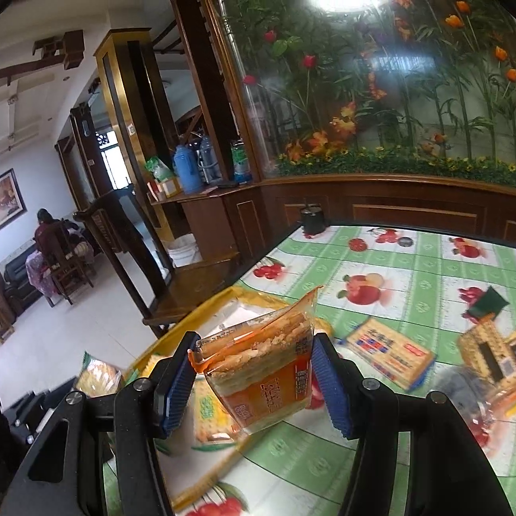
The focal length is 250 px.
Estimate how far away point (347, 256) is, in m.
0.48
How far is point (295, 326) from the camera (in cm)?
11.3
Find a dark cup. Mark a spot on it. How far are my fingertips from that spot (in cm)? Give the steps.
Where the fingertips would meet: at (256, 340), depth ≈ 12.9 cm
Dark cup: at (311, 220), depth ≈ 58.0 cm
Forward = object depth − fingertip depth = 58.0 − 12.9 = 45.1 cm
Right of the fingertips ≈ 13.9 cm
Down from the fingertips ≈ -16.6 cm
Total distance = √(forward² + right² + down²) = √(45.1² + 13.9² + (-16.6)²) = 50.0 cm
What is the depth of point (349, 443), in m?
0.19
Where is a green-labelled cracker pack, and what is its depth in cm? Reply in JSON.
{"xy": [208, 412], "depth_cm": 24.1}
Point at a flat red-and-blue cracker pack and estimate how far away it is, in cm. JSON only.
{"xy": [387, 349], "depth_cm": 25.1}
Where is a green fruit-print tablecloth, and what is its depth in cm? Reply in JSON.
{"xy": [426, 286], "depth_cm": 33.7}
